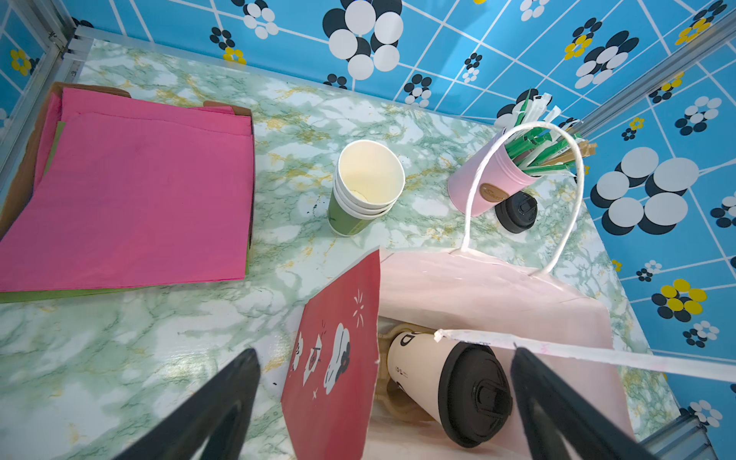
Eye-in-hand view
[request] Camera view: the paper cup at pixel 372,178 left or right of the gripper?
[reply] left
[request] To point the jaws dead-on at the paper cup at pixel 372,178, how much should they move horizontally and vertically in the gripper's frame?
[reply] left: 0.4 inches, down: 1.2 inches
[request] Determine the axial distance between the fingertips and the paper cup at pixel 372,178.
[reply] 11.2 inches
